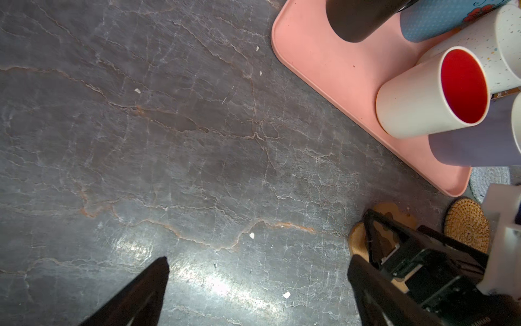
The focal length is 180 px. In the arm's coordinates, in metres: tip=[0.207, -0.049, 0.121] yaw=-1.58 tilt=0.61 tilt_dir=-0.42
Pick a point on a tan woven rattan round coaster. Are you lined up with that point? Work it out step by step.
Tan woven rattan round coaster: at (465, 226)
Going straight down, the gripper lands at: (228, 220)
Offset right in the picture ≈ 0.390 m
Offset up in the picture ≈ -0.032 m
Picture right, in the arm's axes = (cos(yaw), sin(yaw)) = (cos(-1.58), sin(-1.58)) = (-0.009, -1.000)
Picture up, in the arm's axes = (-sin(yaw), cos(yaw)) = (1.000, -0.009)
Move = offset right × picture right + offset up × picture up = 0.390 × (-0.009, -1.000) + (-0.032) × (1.000, -0.009) = (-0.036, -0.390) m
Goal = tip + move = (0.207, -0.049) + (-0.036, -0.390) = (0.171, -0.439) m
Distance to move = √((-0.036)² + (-0.390)²) = 0.392 m
Lined up (within 0.02 m)? 0.392 ≥ 0.02, so no
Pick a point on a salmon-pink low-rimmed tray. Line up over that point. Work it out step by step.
Salmon-pink low-rimmed tray: at (346, 70)
Going straight down, the gripper lands at: (228, 220)
Offset right in the picture ≈ 0.162 m
Offset up in the picture ≈ 0.185 m
Picture right, in the arm's axes = (cos(yaw), sin(yaw)) = (cos(-1.58), sin(-1.58)) = (-0.009, -1.000)
Picture up, in the arm's axes = (-sin(yaw), cos(yaw)) = (1.000, -0.009)
Move = offset right × picture right + offset up × picture up = 0.162 × (-0.009, -1.000) + 0.185 × (1.000, -0.009) = (0.184, -0.164) m
Goal = tip + move = (0.207, -0.049) + (0.184, -0.164) = (0.391, -0.213) m
Distance to move = √(0.184² + (-0.164)²) = 0.246 m
Already lined up (within 0.02 m)? 0.246 ≥ 0.02, so no
